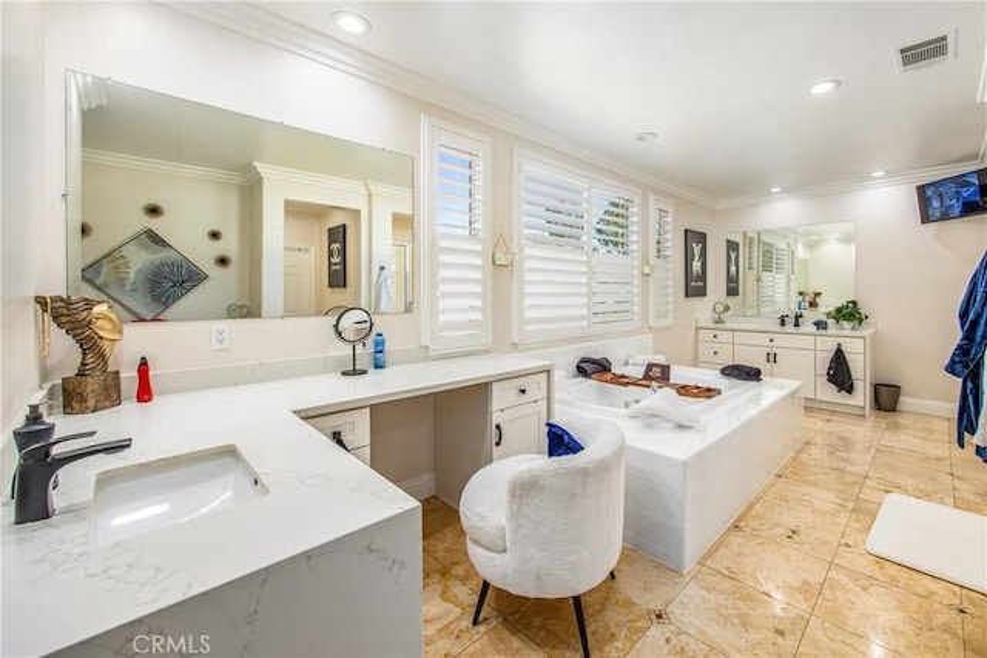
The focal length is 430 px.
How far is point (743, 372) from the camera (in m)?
3.68
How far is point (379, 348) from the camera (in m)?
2.32
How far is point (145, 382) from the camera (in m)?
1.63
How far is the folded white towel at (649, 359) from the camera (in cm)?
403.1
